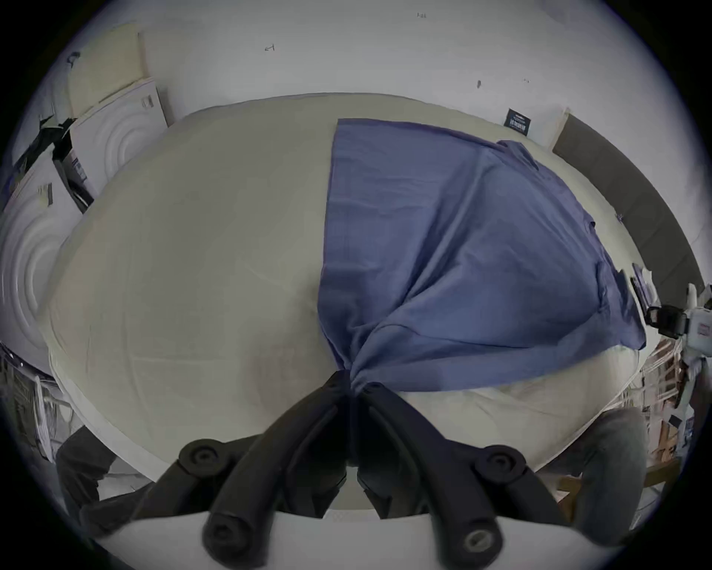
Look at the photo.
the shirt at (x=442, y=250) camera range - 20.5 cm.
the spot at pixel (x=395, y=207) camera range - 22.8 cm.
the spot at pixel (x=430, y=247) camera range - 20.9 cm.
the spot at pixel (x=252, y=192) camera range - 22.9 cm.
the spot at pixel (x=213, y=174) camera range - 25.8 cm.
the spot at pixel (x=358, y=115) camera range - 42.4 cm.
